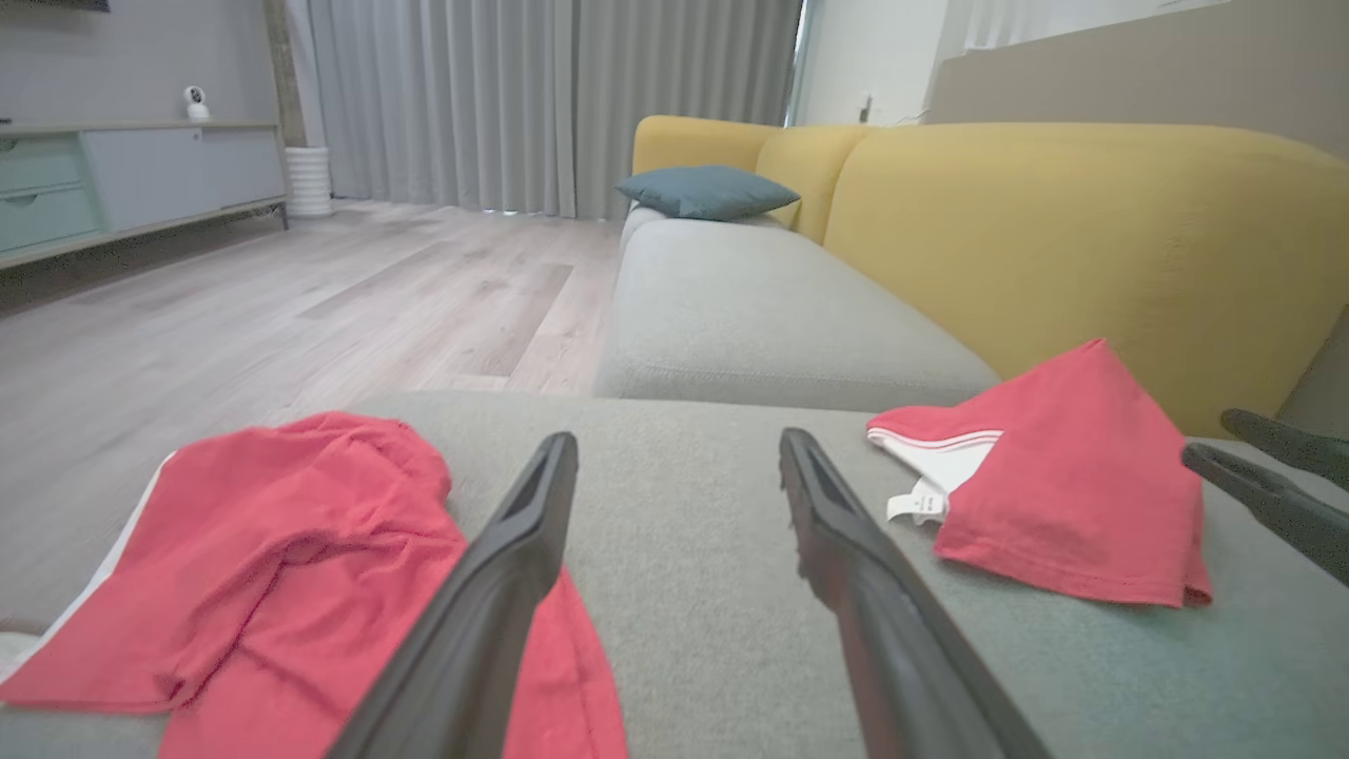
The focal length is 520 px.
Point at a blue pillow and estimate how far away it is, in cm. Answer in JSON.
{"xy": [719, 193], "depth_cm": 163.4}
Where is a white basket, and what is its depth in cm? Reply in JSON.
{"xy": [307, 159], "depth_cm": 266.1}
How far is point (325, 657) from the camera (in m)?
0.204
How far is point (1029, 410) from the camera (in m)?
0.367
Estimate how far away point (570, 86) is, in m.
3.223
